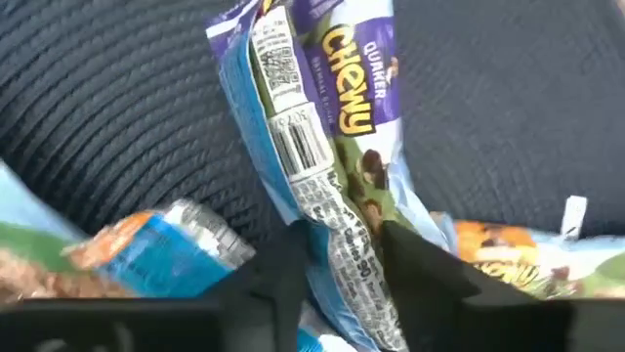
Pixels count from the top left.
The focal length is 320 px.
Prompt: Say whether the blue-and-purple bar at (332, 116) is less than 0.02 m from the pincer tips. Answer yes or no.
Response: No

